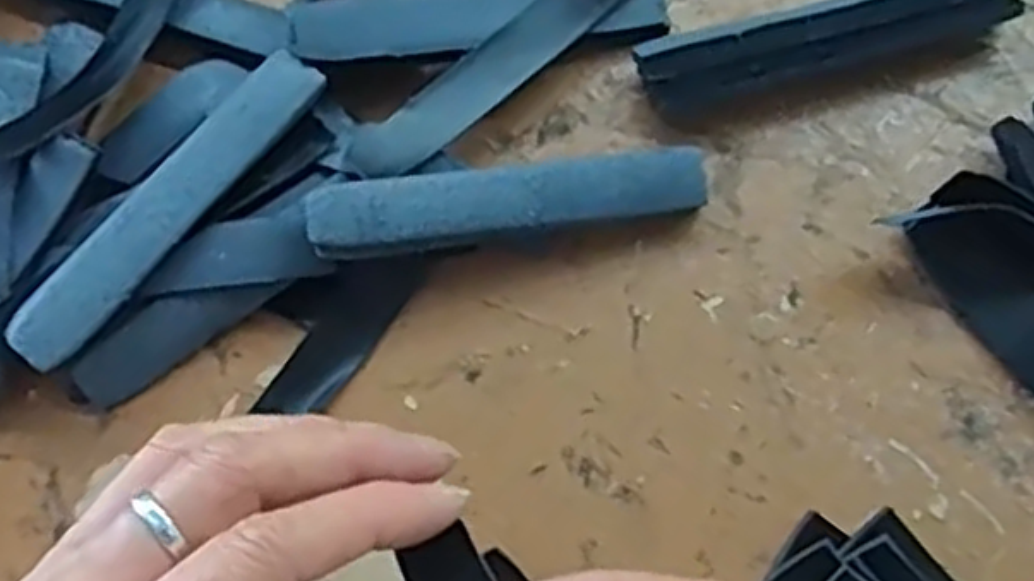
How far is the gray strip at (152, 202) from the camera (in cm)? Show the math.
Edge pixels: (301, 64), (22, 358)
Physical size ~ 11.7 cm
Apparent size = sqrt((301 - 22)**2 + (358 - 64)**2) = 405 px
Focal length ~ 1120 px
Depth = focal length * physical size / apparent size = 1120 * 11.7 / 405 = 32.4 cm
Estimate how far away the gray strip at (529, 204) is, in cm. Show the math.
Edge pixels: (304, 225), (707, 181)
Physical size ~ 11.8 cm
Apparent size = sqrt((707 - 304)**2 + (225 - 181)**2) = 405 px
Depth = focal length * physical size / apparent size = 1120 * 11.8 / 405 = 32.6 cm
